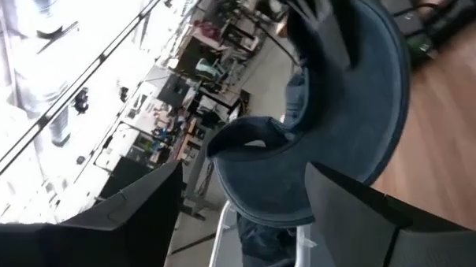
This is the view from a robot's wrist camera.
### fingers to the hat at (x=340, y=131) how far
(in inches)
3.5 inches

